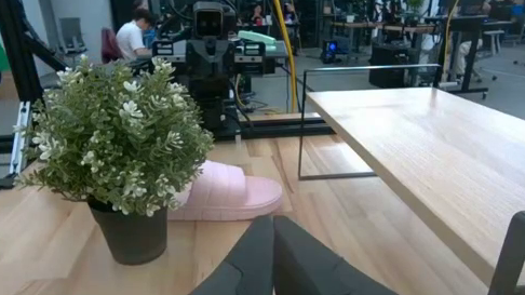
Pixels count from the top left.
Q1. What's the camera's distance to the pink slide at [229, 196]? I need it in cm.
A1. 46.5

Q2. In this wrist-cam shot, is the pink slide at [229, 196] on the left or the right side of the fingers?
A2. left

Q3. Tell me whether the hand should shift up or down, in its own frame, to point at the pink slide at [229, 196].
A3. down

